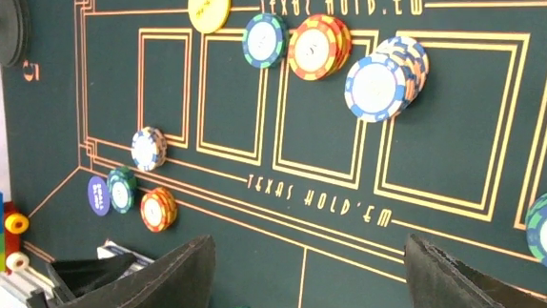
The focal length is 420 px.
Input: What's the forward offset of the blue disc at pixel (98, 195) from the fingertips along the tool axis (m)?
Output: 0.252m
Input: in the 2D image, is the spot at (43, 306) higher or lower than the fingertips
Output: lower
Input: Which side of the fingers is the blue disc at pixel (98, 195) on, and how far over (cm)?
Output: left by 25.0cm
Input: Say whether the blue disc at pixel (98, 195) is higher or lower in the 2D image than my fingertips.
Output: higher
